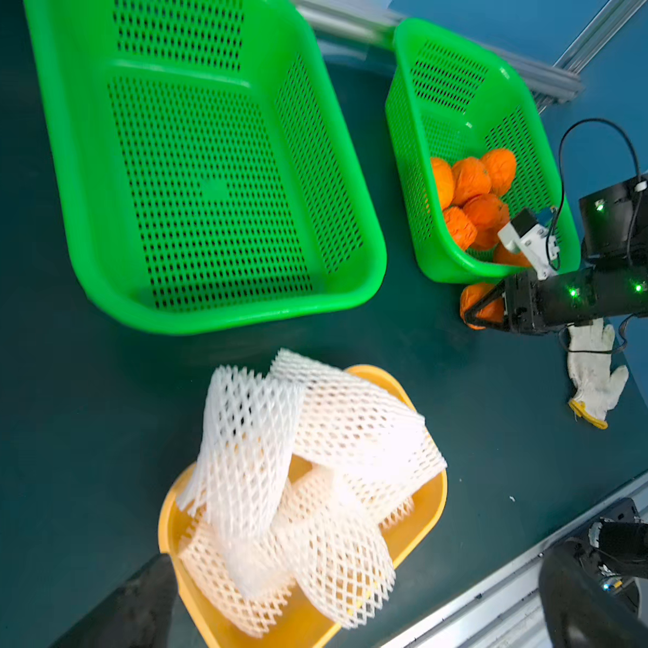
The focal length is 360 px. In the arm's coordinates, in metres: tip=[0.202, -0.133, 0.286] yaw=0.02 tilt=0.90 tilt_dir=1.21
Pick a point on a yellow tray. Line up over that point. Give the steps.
Yellow tray: pixel (301, 628)
Going straight down, the gripper lands at: (248, 514)
Gap right in the picture ≈ 0.056 m
Gap up in the picture ≈ -0.080 m
Picture right, in the arm's axes = (cos(yaw), sin(yaw)) = (cos(0.02), sin(0.02)) = (1.000, 0.020)
Picture up, in the arm's axes = (-sin(yaw), cos(yaw)) = (-0.020, 1.000)
Move = gap right × picture right + gap up × picture up = 0.056 × (1.000, 0.020) + (-0.080) × (-0.020, 1.000) = (0.058, -0.079) m
New position = tip + move = (0.202, -0.133) + (0.058, -0.079) = (0.260, -0.212) m
Distance to move = √(0.058² + (-0.079)²) = 0.098 m
Lined up to begin with (within 0.02 m)? 0.098 ≥ 0.02, so no
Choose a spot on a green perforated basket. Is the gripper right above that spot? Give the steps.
Green perforated basket: pixel (218, 212)
Going straight down, the gripper lands at: (248, 514)
Gap right in the picture ≈ -0.045 m
Gap up in the picture ≈ 0.279 m
Picture right, in the arm's axes = (cos(yaw), sin(yaw)) = (cos(0.02), sin(0.02)) = (1.000, 0.020)
Picture up, in the arm's axes = (-sin(yaw), cos(yaw)) = (-0.020, 1.000)
Move = gap right × picture right + gap up × picture up = -0.045 × (1.000, 0.020) + 0.279 × (-0.020, 1.000) = (-0.051, 0.278) m
New position = tip + move = (0.202, -0.133) + (-0.051, 0.278) = (0.151, 0.145) m
Distance to move = √((-0.051)² + 0.278²) = 0.283 m
Lined up (within 0.02 m)? 0.283 ≥ 0.02, so no
